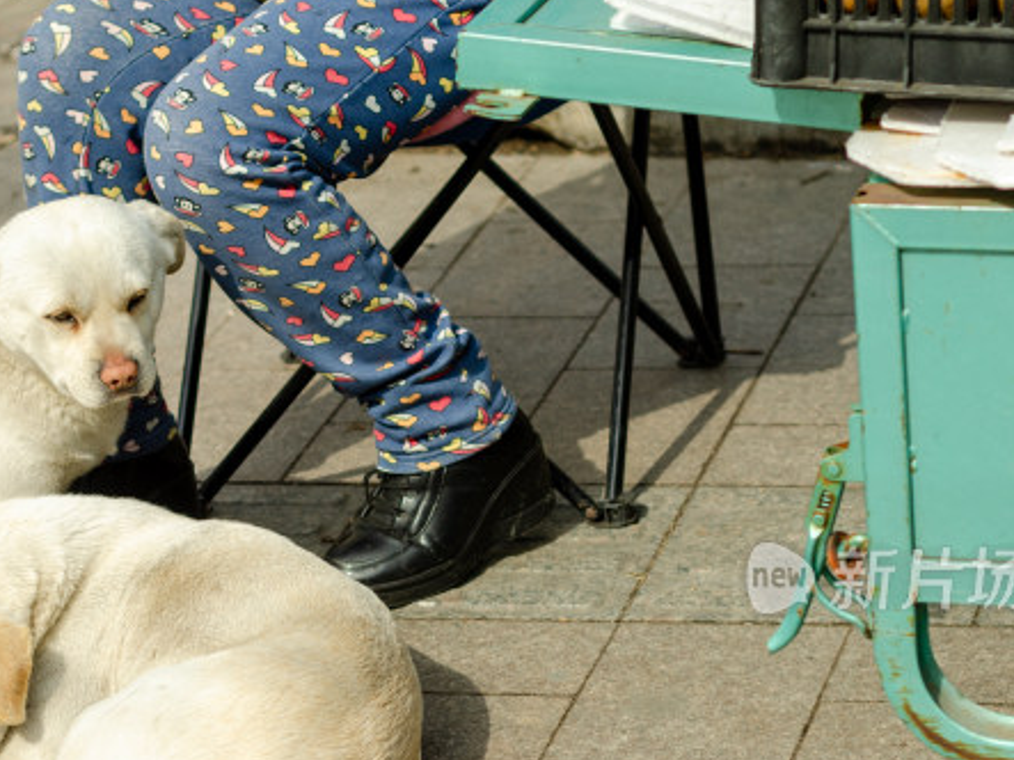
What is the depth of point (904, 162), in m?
4.90
